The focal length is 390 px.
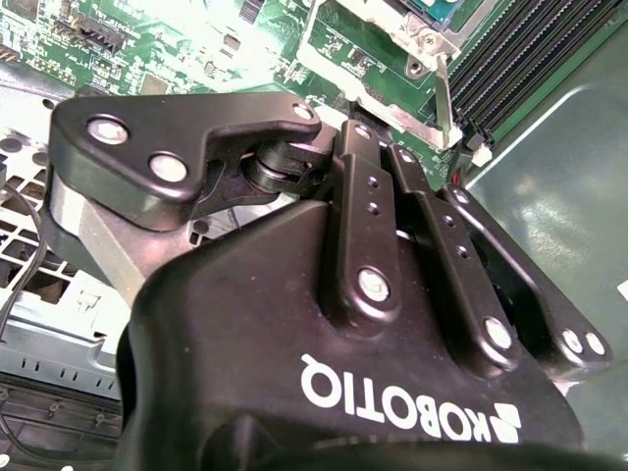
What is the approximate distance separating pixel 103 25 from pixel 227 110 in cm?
12.1

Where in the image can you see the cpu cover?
(363, 89)

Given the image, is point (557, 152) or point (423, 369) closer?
point (423, 369)

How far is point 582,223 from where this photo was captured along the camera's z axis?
149mm

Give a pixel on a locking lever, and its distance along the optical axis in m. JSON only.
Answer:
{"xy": [446, 89], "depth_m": 0.176}

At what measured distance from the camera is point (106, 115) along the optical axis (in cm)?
7.1

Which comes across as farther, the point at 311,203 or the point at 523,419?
the point at 311,203

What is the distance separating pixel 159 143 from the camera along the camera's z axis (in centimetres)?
7.3

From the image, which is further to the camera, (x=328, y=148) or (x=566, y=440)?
(x=328, y=148)

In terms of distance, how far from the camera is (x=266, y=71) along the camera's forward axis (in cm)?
18.1

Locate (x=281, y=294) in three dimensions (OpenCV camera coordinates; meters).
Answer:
(-0.005, 0.010, 0.062)

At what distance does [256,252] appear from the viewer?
0.07 m

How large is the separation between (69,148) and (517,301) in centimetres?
10.0

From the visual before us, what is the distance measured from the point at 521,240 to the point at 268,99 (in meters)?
0.13

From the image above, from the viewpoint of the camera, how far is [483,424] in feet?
0.20

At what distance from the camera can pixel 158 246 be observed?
7.0 cm

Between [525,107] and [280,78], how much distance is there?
12.0cm

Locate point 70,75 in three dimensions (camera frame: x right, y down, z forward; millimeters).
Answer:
(-115, -75, 183)

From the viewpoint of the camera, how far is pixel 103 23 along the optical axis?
0.17 metres
